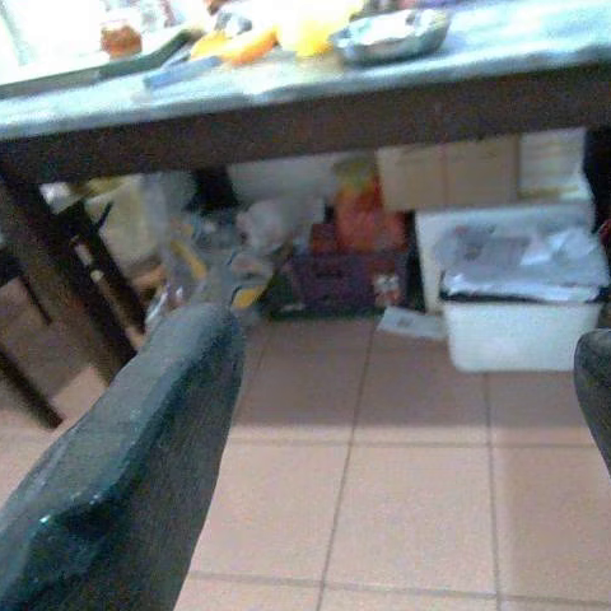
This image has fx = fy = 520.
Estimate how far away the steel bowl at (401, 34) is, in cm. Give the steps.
Physical size: about 12.5 cm
Endpoints: (335, 47), (448, 26)
Size in the image = sqrt((448 - 335)^2 + (47 - 26)^2) = 115 px
Depth = focal length * physical size / size in the image = 520 * 12.5 / 115 = 56.5 cm
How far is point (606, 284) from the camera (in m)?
0.897
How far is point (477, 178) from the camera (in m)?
1.065
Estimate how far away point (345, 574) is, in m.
0.818
